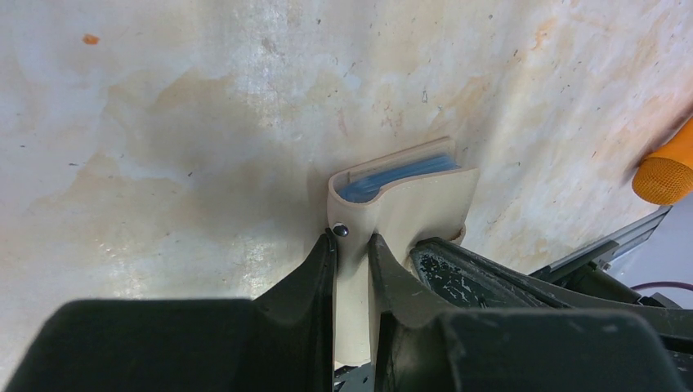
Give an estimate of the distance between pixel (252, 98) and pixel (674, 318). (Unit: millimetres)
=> 179 mm.
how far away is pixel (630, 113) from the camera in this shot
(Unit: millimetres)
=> 274 mm.
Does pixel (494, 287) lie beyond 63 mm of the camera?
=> Yes.
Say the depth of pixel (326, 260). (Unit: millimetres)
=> 111 mm.
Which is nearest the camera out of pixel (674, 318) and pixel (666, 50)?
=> Pixel (674, 318).
